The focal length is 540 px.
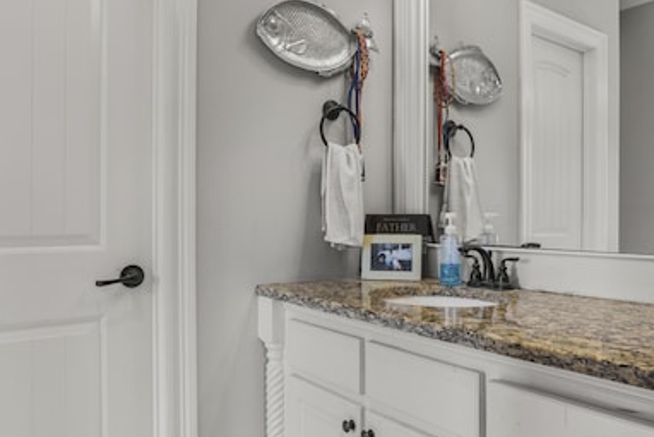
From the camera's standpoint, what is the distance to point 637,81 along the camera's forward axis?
1.36 metres

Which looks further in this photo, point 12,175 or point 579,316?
point 12,175

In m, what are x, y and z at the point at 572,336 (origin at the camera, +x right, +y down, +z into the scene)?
(0.45, 0.22, 0.94)

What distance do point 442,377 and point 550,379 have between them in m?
0.24

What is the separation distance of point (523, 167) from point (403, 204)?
501mm

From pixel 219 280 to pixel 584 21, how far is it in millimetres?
1340

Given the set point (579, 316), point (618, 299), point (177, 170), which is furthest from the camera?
point (177, 170)

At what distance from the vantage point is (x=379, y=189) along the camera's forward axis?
2.06 m

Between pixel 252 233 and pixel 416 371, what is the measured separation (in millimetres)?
803

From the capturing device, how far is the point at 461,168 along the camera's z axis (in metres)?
1.88

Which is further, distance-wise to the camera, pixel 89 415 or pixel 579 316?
pixel 89 415

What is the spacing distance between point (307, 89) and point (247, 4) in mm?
325

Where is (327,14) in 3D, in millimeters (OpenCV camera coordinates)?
(10, -701, 1867)

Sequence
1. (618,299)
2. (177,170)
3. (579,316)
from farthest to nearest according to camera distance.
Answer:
1. (177,170)
2. (618,299)
3. (579,316)

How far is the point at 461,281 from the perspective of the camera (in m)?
1.73

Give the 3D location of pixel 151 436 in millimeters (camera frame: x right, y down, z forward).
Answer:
(-513, 647, 1656)

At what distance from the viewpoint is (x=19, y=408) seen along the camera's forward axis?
1.49 meters

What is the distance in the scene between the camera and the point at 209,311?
1.68 meters

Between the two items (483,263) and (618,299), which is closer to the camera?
(618,299)

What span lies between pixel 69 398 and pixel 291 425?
24.1 inches

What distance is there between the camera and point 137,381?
5.38ft

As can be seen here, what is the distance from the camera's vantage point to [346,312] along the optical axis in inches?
52.1

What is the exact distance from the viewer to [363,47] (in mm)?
1935
